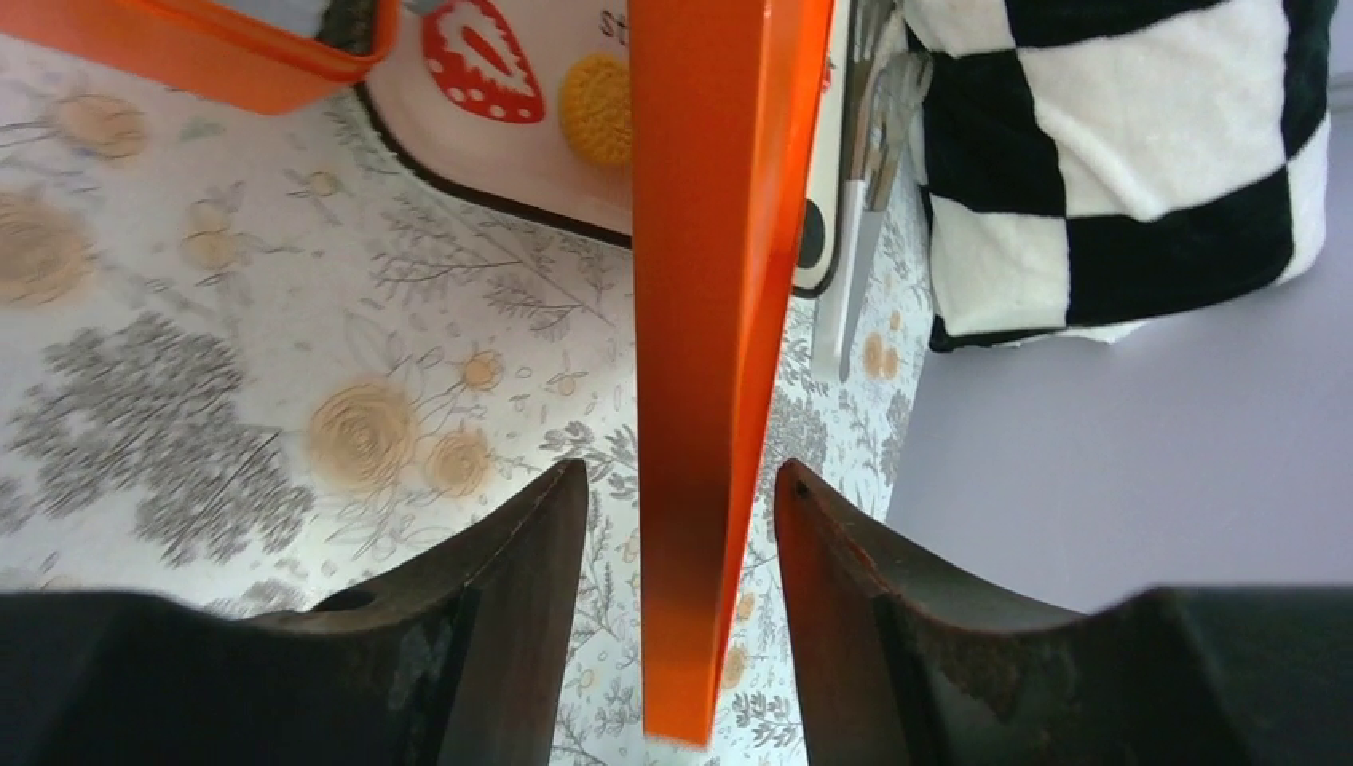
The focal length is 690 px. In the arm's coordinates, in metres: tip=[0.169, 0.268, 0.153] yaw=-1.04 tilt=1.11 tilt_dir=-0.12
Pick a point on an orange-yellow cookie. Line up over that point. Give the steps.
Orange-yellow cookie: pixel (594, 91)
Going straight down, the gripper lands at: (356, 421)
Gap right in the image ≈ 0.111 m
Gap up in the image ≈ 0.140 m
Image right, in the arm's axes = (cos(yaw), sin(yaw)) = (cos(-1.04), sin(-1.04)) = (0.506, -0.862)
Image up, in the arm's axes = (-sin(yaw), cos(yaw)) = (0.862, 0.506)
Move = gap right * image right + gap up * image up = 0.111 * (0.506, -0.862) + 0.140 * (0.862, 0.506) = (0.177, -0.025) m
Goal = tip + move = (0.169, 0.268) + (0.177, -0.025) = (0.346, 0.243) m
Distance to move = sqrt(0.177^2 + (-0.025)^2) = 0.179 m
Lined up to begin with (within 0.02 m)? 0.179 >= 0.02, so no
